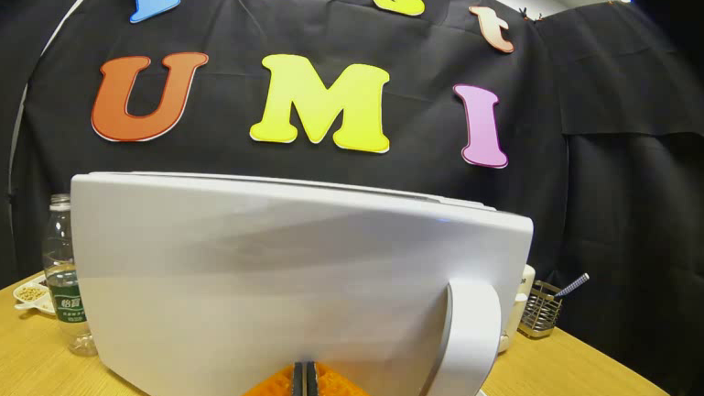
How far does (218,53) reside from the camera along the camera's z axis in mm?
620

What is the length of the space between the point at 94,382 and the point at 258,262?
0.28m

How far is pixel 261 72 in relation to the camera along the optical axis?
654 mm

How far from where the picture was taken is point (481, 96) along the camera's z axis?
782mm

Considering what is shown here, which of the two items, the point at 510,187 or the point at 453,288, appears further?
the point at 510,187

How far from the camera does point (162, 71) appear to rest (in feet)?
1.85

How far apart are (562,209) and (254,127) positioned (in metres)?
1.01

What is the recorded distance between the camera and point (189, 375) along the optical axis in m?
0.14

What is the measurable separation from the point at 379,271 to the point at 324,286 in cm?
2.6

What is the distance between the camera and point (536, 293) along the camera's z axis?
0.42 m

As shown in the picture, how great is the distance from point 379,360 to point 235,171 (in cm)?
59.2

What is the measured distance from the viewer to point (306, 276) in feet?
0.41

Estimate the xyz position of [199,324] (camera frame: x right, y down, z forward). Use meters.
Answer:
(-0.086, 0.080, 0.134)

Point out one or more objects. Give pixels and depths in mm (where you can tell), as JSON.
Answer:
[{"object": "small dish", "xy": [31, 295]}, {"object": "clear bottle", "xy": [64, 280]}, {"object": "wood table", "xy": [16, 390]}, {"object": "white microwave door", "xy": [282, 280], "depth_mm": 126}, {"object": "wire holder", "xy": [543, 309]}]

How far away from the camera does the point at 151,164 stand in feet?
1.80

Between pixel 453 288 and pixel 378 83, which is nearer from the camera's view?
pixel 453 288

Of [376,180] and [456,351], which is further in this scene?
[376,180]

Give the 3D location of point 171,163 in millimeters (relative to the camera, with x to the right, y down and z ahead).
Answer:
(-400, -103, 569)
